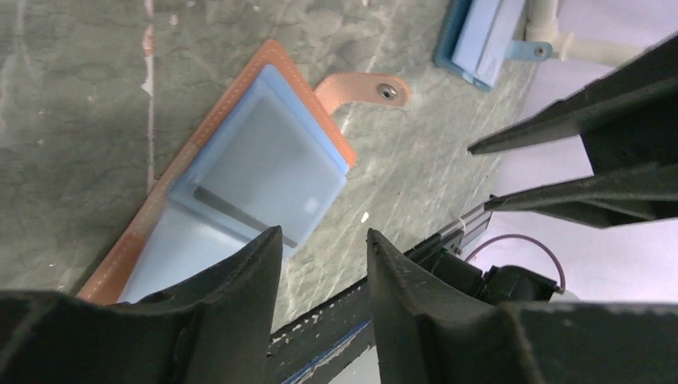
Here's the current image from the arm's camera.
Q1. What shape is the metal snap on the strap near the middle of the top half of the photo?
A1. Round

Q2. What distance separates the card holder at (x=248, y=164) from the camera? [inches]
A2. about 6.4 in

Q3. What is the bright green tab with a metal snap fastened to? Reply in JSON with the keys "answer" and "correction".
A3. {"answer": "the edge of the flat holder with a brownish-orange border", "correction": "the tab is brownish-orange, not bright green"}

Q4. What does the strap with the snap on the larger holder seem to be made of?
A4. It seems to be made of leather or a leather-like material.

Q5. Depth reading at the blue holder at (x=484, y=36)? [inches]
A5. about 12.1 in

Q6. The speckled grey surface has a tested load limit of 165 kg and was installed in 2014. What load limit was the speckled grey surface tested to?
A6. 165 kg

